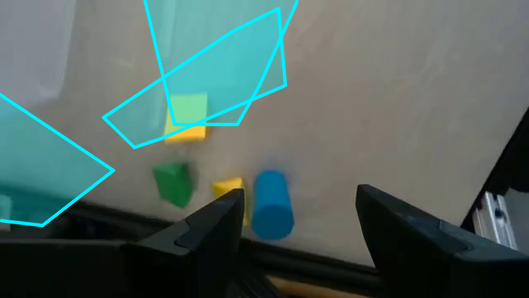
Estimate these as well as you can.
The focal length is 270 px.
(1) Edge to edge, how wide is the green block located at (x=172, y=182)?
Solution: 0.029 m.
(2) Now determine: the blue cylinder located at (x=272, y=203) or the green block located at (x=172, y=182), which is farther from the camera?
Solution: The green block.
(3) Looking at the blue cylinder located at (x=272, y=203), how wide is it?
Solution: 0.026 m.
